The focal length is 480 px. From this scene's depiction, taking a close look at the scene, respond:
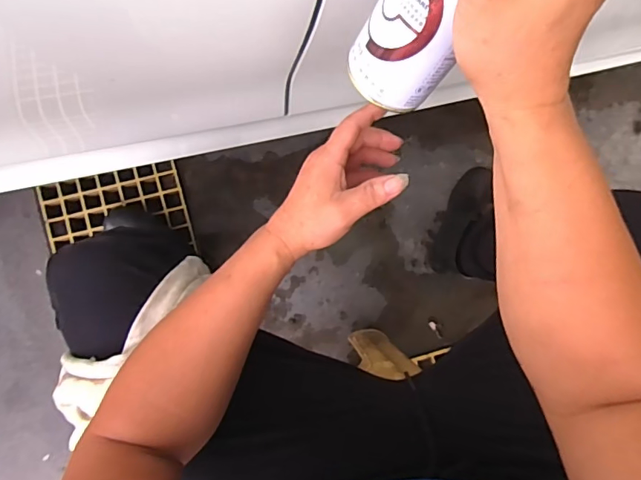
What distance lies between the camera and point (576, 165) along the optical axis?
27.5cm

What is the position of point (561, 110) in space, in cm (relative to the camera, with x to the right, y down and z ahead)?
(13.4, -7.2, 27.0)

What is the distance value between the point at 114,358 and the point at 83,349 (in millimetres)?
52

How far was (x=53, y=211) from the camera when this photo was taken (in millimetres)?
906

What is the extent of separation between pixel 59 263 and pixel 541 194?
425 mm

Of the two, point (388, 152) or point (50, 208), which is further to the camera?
point (50, 208)

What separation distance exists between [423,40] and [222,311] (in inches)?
9.97

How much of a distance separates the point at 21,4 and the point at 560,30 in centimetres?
58.0

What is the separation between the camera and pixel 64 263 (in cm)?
45.7

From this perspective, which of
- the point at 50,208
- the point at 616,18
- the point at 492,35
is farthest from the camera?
the point at 616,18

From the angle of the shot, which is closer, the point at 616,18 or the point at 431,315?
the point at 431,315

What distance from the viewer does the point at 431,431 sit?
0.458 metres

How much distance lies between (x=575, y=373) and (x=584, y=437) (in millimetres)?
41

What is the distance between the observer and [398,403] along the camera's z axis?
464mm

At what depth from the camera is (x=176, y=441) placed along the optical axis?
0.377m

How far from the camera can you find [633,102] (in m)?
1.118

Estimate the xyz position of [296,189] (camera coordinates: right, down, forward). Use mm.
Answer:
(-21, -44, 415)

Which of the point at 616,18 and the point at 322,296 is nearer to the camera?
the point at 322,296

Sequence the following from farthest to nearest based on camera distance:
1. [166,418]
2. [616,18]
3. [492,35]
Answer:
[616,18]
[166,418]
[492,35]

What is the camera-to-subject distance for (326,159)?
40.9 cm

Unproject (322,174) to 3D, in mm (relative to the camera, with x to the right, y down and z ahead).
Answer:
(1, -55, 403)

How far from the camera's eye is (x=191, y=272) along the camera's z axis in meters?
0.519

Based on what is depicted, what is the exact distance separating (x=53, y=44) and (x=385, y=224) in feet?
2.181
